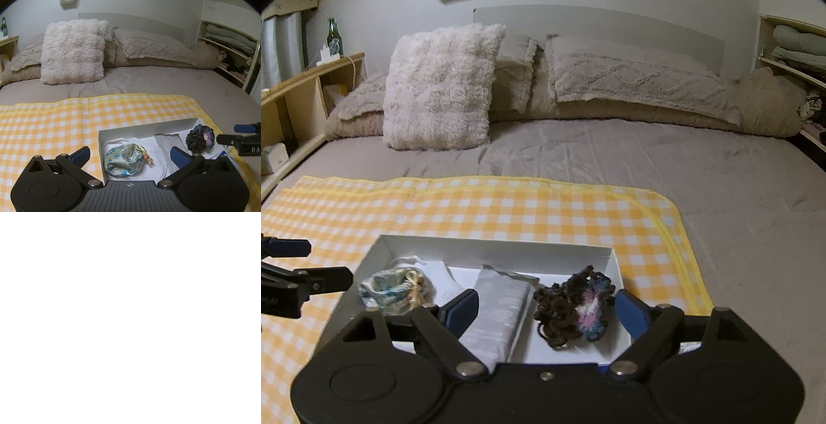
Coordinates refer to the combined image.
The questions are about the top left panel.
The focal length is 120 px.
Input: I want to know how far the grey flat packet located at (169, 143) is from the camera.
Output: 12.1 in.
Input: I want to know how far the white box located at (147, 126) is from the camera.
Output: 12.4 in.
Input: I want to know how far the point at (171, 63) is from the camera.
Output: 33.4 in.
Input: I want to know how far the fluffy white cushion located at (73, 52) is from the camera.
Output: 18.2 in.
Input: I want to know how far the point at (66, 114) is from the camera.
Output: 14.4 in.
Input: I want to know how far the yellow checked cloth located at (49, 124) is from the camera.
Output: 12.9 in.
